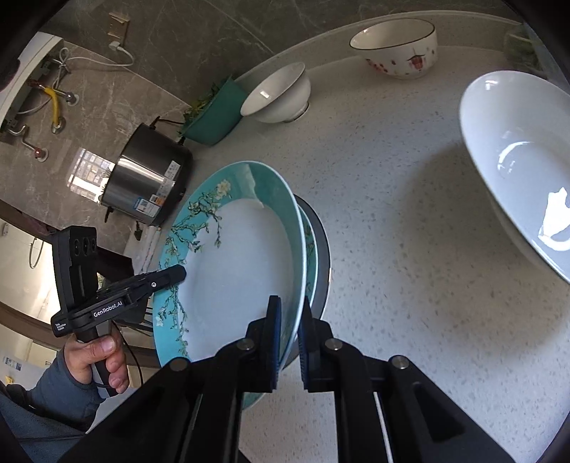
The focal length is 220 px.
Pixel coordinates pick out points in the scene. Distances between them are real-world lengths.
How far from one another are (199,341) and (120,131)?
28.18 inches

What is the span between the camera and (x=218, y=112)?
37.4cm

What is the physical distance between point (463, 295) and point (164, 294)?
11.33 inches

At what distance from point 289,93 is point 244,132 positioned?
16.5 cm

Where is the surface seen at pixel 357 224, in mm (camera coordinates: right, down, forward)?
(62, -20, 179)

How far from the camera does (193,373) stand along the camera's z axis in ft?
0.217

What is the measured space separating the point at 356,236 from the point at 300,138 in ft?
0.540

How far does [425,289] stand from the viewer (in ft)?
0.422

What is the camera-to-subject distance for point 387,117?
0.615ft

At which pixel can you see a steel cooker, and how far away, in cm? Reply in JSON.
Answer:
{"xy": [146, 178], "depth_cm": 41.1}

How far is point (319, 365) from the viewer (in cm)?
7.0

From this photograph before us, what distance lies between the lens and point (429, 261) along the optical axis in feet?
0.433

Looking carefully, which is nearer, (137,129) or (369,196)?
(369,196)

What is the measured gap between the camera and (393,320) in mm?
137

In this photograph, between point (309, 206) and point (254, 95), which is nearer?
point (309, 206)

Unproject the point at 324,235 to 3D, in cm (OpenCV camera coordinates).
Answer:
(3.6, -1.1, 19.3)

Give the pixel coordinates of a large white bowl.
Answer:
[517, 160]

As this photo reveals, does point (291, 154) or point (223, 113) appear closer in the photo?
point (291, 154)

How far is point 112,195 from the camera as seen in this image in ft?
1.229
